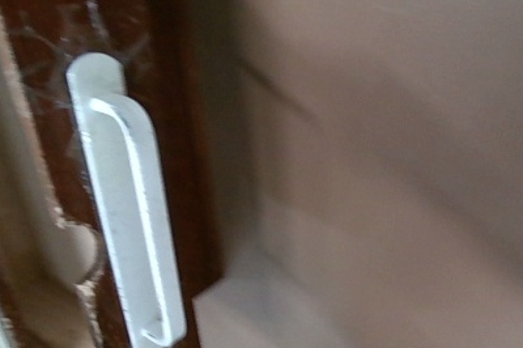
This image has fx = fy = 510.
For a two-finger grasp, how wide is the handle?
~43 millimetres

What's the end-to-end length of the handle?
~204 millimetres

